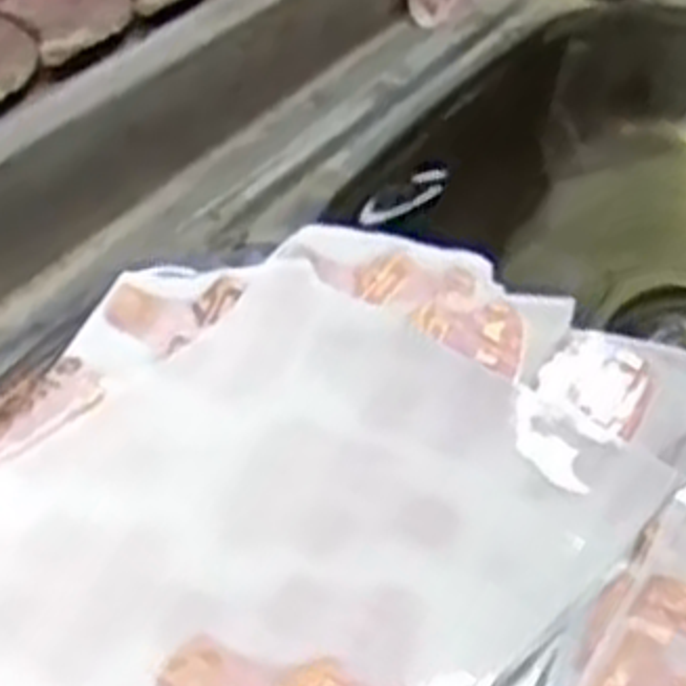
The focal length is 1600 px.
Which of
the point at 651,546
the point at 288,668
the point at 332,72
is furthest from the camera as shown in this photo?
the point at 332,72

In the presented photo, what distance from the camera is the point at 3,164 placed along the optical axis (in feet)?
2.329

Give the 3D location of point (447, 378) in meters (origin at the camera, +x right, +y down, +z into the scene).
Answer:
(0.038, 0.013, 0.586)

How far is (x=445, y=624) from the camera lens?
0.489m

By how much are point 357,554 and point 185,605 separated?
0.058 m

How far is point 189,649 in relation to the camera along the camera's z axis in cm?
47.5

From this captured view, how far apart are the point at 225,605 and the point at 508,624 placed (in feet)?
0.284

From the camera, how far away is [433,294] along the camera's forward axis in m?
0.607

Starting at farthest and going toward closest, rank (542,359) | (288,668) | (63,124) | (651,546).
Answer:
(63,124) → (542,359) → (651,546) → (288,668)

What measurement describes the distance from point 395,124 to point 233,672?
1.324 ft

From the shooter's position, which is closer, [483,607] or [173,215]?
[483,607]

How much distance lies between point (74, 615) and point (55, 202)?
29.9cm

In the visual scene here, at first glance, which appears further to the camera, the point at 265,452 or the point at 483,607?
the point at 265,452

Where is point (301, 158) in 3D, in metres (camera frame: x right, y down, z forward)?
(-0.019, -0.085, 0.735)

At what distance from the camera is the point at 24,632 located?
0.476 meters

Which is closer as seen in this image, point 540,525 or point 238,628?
point 238,628

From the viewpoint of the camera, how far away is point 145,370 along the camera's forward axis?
0.589 m

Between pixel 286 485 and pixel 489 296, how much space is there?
0.384ft

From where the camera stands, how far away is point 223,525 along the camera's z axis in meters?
0.523

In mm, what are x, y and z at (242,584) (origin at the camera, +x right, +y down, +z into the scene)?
(-31, 75, 500)

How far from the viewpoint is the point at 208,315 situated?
622mm

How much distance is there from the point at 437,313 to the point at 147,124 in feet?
0.777

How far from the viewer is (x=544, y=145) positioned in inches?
41.92
